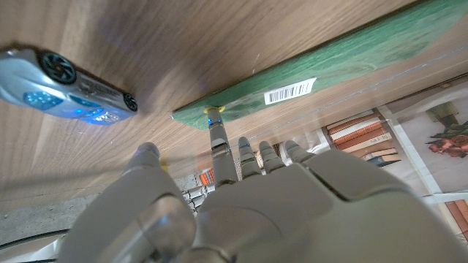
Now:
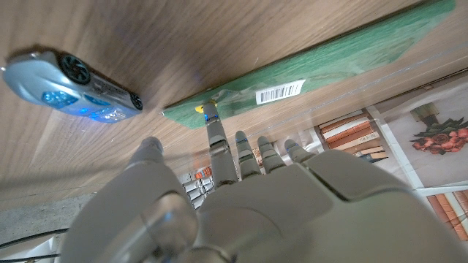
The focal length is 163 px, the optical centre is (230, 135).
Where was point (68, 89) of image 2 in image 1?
[51, 89]
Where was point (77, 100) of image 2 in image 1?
[62, 101]
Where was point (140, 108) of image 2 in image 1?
[135, 109]
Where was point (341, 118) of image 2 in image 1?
[350, 119]
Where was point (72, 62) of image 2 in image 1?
[55, 60]
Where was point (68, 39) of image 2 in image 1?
[48, 36]
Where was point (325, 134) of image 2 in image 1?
[333, 135]
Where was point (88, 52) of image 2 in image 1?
[72, 49]
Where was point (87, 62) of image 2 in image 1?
[73, 61]
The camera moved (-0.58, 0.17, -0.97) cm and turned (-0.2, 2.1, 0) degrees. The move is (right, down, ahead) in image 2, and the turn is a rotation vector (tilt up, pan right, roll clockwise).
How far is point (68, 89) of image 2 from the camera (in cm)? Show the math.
In image 1: (51, 89)
Lens distortion: small
With the camera's turn undone = (51, 89) rotated by (0.2, -2.1, 0) degrees = (37, 86)
Parallax in x = 37 - 68 = -31 px
Pixels from centre = 37 - 230 = -193 px
Depth = (focal length * move right - pixels from centre * move ahead) / parallax = (163 * (-0.58) - (-193) * (-0.97)) / (-31) = (-94.54 - 187.21) / (-31) = -281.75 / (-31) = 9.1 cm
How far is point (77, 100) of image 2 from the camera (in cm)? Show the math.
In image 1: (62, 101)
Lens distortion: small
With the camera's turn undone = (62, 101) rotated by (0.2, -2.1, 0) degrees = (49, 99)
Parallax in x = 49 - 77 = -28 px
Pixels from centre = 49 - 230 = -181 px
Depth = (focal length * move right - pixels from centre * move ahead) / parallax = (163 * (-0.58) - (-181) * (-0.97)) / (-28) = (-94.54 - 175.57) / (-28) = -270.11 / (-28) = 9.6 cm
